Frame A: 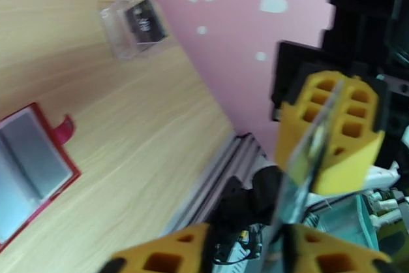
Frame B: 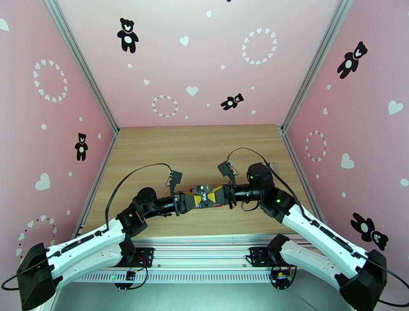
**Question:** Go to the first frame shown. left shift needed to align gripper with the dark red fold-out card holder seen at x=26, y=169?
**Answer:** yes

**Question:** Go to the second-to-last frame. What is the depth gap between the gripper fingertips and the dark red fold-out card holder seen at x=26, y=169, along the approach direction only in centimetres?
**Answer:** 8.7cm

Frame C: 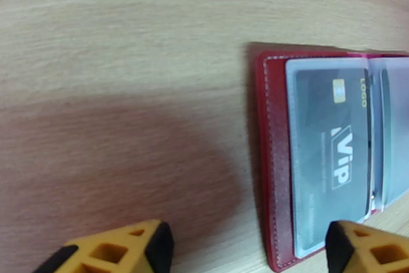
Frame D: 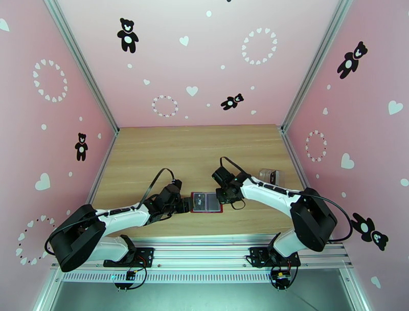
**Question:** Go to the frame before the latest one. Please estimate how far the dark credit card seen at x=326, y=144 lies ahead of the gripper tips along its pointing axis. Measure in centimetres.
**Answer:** 4.2cm

